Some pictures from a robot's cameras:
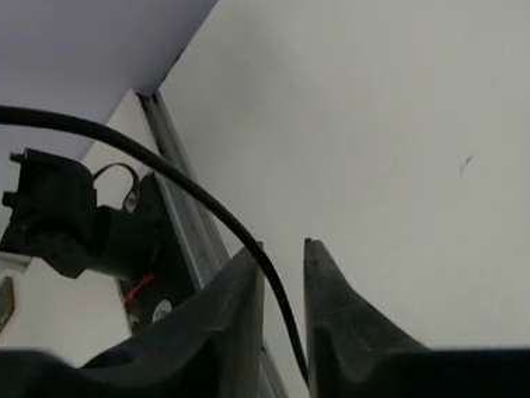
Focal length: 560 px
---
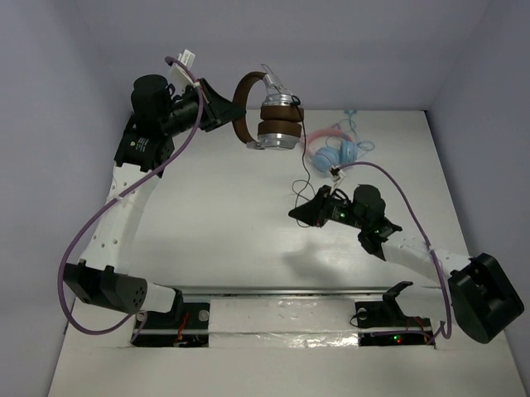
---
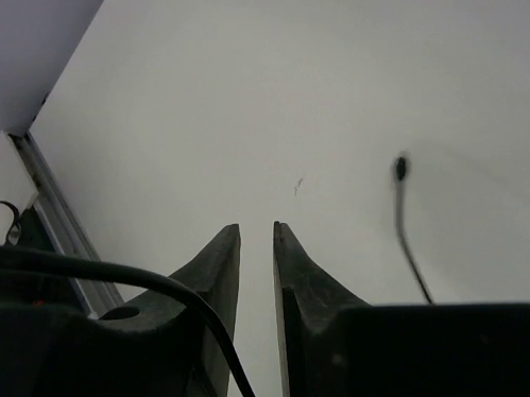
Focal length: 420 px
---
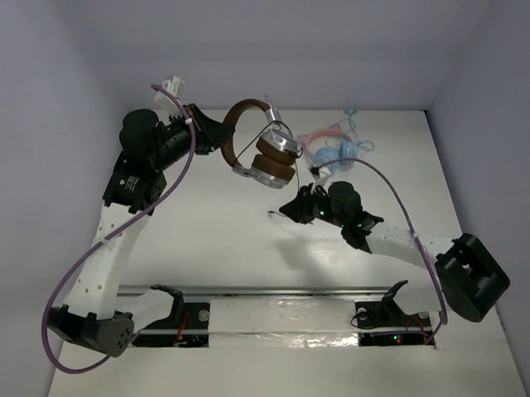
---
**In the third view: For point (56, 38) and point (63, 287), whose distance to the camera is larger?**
point (56, 38)

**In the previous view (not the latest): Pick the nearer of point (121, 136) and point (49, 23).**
point (121, 136)

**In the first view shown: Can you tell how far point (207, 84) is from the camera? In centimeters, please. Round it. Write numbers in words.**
sixty centimetres

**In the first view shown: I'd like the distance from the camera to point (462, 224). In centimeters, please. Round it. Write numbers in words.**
thirty centimetres

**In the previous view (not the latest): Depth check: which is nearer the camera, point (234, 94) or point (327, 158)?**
point (327, 158)

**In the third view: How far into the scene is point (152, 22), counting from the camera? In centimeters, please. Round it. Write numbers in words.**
forty-seven centimetres

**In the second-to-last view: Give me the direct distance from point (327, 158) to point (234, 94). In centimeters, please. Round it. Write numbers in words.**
twelve centimetres

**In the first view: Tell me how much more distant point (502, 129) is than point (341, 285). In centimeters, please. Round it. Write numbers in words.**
nineteen centimetres

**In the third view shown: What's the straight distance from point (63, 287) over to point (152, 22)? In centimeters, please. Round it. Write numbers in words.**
thirty centimetres

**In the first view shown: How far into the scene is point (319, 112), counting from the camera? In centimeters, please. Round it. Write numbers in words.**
forty-four centimetres

